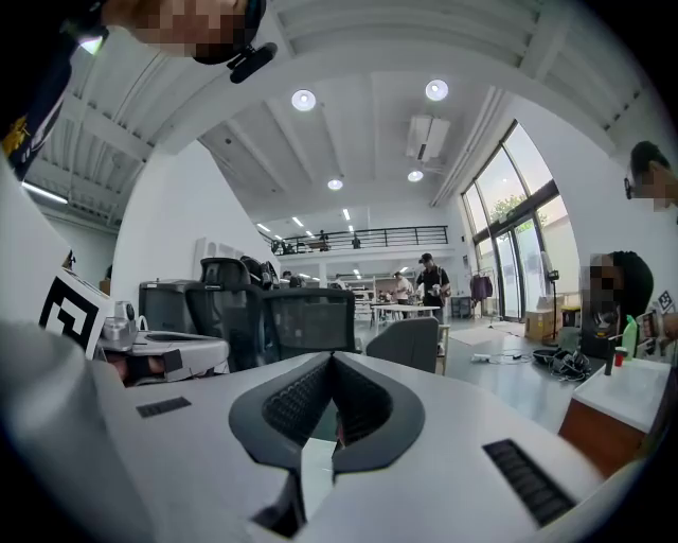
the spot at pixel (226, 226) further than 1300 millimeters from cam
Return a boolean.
True
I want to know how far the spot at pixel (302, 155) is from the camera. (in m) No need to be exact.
4.09 meters.
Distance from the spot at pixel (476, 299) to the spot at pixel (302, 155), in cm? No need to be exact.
They're about 640 centimeters apart.
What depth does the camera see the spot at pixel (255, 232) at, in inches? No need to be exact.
127 inches.
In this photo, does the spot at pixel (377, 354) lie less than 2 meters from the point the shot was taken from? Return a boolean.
True
